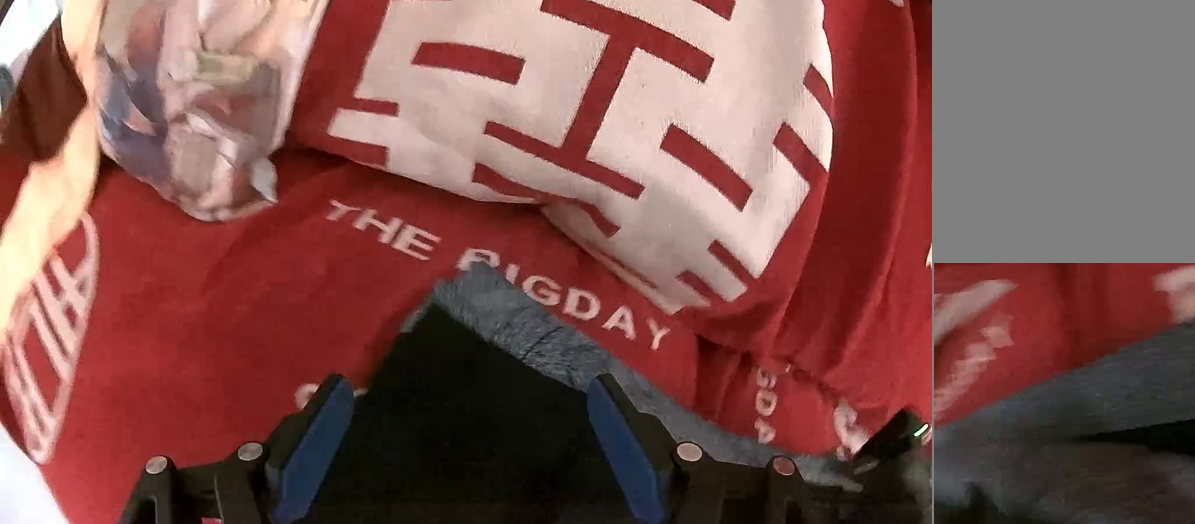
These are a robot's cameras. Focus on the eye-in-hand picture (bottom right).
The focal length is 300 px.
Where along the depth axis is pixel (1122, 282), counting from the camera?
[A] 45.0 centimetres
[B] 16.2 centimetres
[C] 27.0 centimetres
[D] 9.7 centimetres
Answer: B
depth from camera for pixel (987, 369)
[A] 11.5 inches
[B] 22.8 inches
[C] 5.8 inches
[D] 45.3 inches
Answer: A
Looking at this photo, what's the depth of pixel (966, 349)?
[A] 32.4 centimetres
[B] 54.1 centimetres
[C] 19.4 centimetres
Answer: A
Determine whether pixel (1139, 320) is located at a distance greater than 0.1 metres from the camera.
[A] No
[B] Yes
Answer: B
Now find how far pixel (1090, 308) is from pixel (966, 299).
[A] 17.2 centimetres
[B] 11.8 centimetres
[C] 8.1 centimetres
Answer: B
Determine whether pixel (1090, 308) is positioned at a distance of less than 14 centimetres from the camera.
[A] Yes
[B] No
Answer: B
